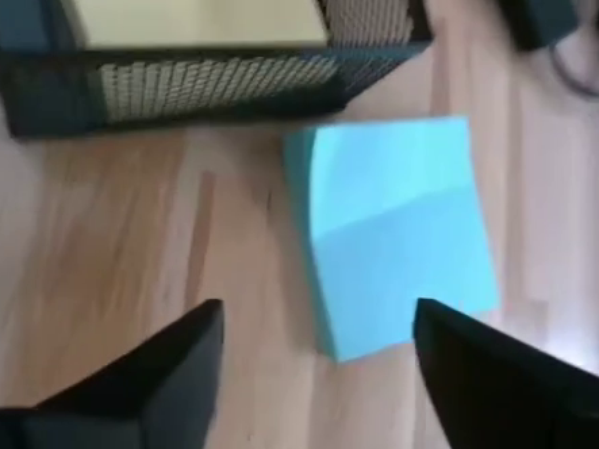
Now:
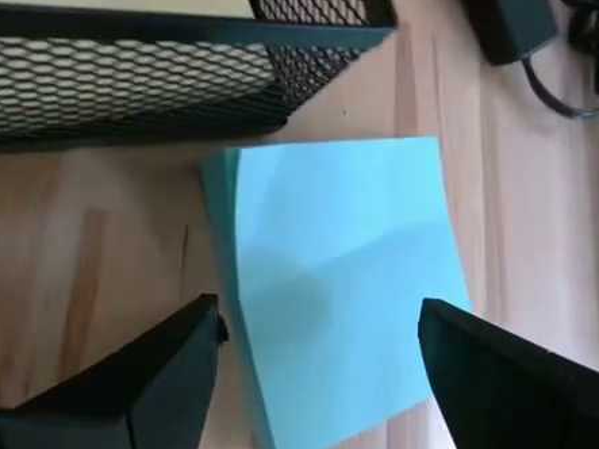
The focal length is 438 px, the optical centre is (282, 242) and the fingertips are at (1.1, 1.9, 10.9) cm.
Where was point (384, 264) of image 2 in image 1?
[422, 220]
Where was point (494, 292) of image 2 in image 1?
[512, 240]
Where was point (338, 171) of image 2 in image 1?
[385, 143]
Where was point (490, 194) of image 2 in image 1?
[513, 163]
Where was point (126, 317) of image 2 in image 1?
[230, 250]
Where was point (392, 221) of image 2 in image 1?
[428, 184]
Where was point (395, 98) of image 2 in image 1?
[432, 81]
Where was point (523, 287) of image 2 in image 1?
[539, 241]
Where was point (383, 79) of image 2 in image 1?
[422, 65]
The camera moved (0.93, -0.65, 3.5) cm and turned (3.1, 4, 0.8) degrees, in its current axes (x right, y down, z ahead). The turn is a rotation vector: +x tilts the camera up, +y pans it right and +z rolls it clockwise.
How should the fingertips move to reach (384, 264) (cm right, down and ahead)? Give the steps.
Same point in image 1: (422, 220)
Lens distortion: small
Without the rotation = (422, 220) rotated by (-3.1, -4, -0.8) degrees = (389, 242)
Shift in y = 242 - 264 = -22 px
Pixels from centre = 242 - 242 = 0 px
Depth = (focal length * move down - pixels from centre * move ahead) / shift = (438 * (-0.65) - 0 * 3.5) / (-22) = (-284.7 - 0) / (-22) = -284.7 / (-22) = 12.9 cm
Right of the camera = (x - centre x) * depth / focal length = (384 - 282) * 12.9 / 438 = 3.0 cm
Down from the camera = (y - centre y) * depth / focal length = (264 - 242) * 12.9 / 438 = 0.6 cm
From the fingertips = (right, down, depth) - fingertips = (3.0, 0.6, 12.9) - (1.1, 1.9, 10.9) = (1.9, -1.3, 2.0) cm
Would closing now pinch that exact spot? no
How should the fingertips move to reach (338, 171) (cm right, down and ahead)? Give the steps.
Same point in image 1: (385, 143)
Lens distortion: small
Without the rotation = (385, 143) rotated by (-3.1, -4, -0.8) degrees = (351, 168)
Shift in x = 351 - 338 = 13 px
Pixels from centre = 351 - 282 = 69 px
Depth = (focal length * move right - pixels from centre * move ahead) / shift = (438 * 0.93 - 69 * 3.5) / 13 = (407.34 - 241.5) / 13 = 165.84 / 13 = 12.8 cm
Right of the camera = (x - centre x) * depth / focal length = (338 - 282) * 12.8 / 438 = 1.6 cm
Down from the camera = (y - centre y) * depth / focal length = (171 - 242) * 12.8 / 438 = -2.1 cm
From the fingertips = (right, down, depth) - fingertips = (1.6, -2.1, 12.8) - (1.1, 1.9, 10.9) = (0.5, -4.0, 1.9) cm
Would closing now pinch that exact spot? no
